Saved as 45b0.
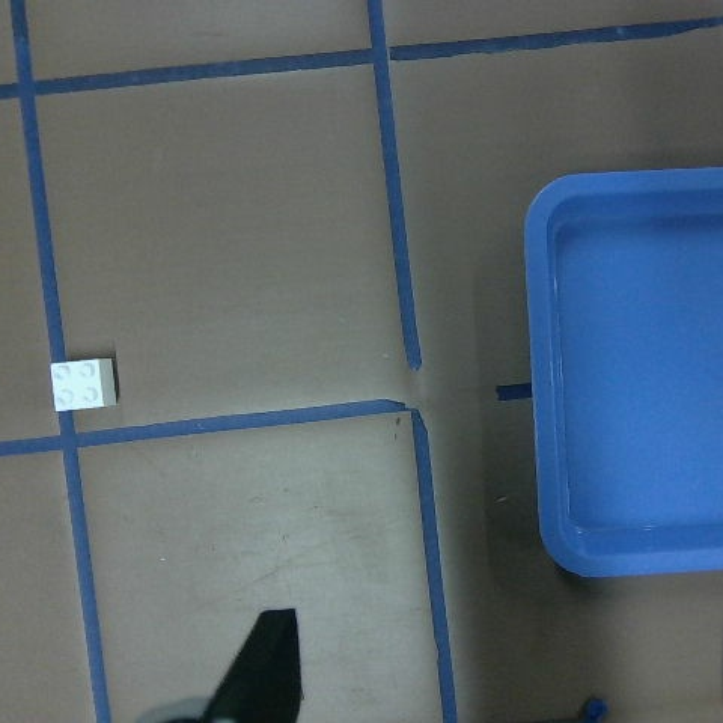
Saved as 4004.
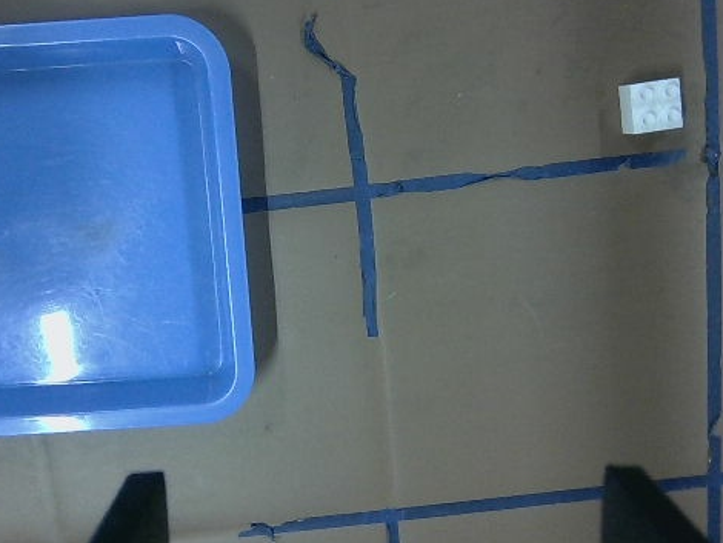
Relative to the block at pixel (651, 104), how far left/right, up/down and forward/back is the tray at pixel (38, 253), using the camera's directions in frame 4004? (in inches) 15.9 inches left; 3.8 inches down; 1.1 inches forward
